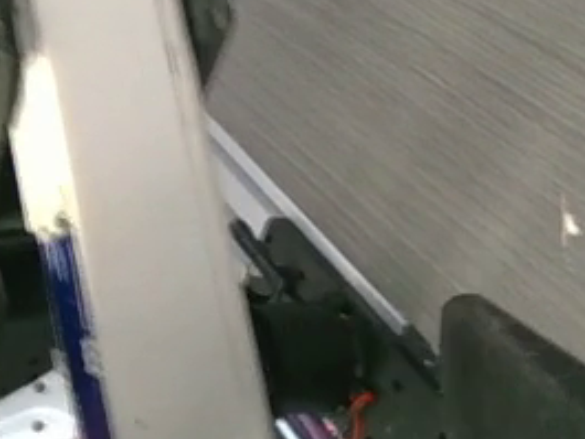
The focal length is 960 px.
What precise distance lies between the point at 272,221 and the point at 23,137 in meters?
0.465

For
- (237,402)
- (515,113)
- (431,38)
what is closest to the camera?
(237,402)

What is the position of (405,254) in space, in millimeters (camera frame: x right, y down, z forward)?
(60, 19, 519)

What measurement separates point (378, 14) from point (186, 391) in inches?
17.35

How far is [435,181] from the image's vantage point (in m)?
0.500

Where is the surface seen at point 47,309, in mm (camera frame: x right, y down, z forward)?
(-83, 30, 319)

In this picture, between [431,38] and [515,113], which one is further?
[431,38]

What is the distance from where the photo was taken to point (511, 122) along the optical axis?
1.512 feet

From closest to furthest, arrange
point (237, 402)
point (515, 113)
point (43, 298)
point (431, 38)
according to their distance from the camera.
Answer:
point (237, 402), point (43, 298), point (515, 113), point (431, 38)

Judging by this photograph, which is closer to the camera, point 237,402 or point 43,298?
point 237,402

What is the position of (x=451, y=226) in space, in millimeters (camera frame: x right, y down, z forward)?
(80, 3, 491)

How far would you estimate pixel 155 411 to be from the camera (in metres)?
0.121

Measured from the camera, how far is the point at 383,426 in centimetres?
51.9

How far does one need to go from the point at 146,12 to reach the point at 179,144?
19 mm

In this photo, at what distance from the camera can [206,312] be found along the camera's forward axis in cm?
12.6

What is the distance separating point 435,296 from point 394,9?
0.519 feet

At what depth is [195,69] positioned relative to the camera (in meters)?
0.133

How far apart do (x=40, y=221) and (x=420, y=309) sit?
39.2 centimetres

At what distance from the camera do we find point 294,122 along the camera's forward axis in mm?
601

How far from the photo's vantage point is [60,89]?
0.124 meters

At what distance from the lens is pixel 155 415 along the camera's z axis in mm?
121

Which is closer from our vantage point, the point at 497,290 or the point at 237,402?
the point at 237,402

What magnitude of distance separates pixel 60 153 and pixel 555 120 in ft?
1.151
